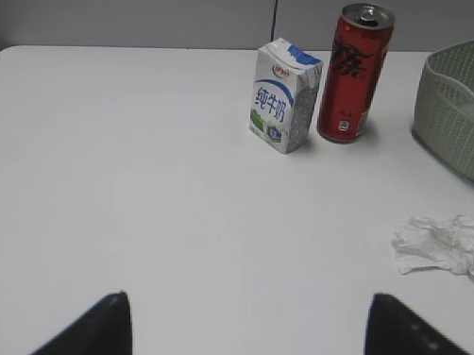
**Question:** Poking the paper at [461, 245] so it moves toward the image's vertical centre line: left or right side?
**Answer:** right

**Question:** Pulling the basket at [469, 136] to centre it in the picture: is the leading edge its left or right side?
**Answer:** left

